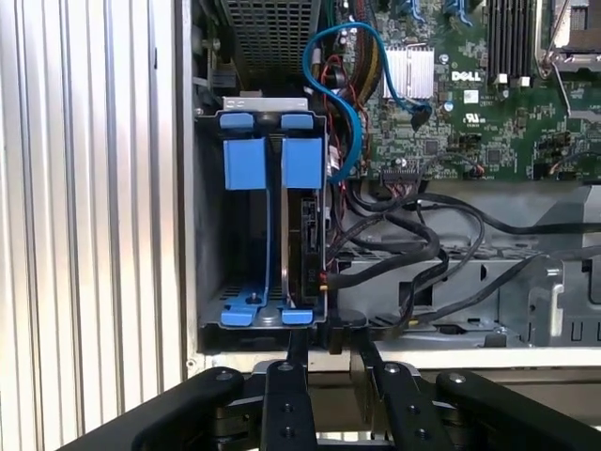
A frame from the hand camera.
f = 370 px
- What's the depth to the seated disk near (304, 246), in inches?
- 8.0 inches
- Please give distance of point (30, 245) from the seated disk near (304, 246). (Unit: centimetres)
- 29.2 centimetres
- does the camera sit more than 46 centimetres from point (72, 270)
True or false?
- false
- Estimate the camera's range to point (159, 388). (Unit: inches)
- 14.0 inches
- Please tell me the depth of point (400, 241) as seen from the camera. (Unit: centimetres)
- 34.9 centimetres
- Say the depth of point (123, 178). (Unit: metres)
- 0.346 metres
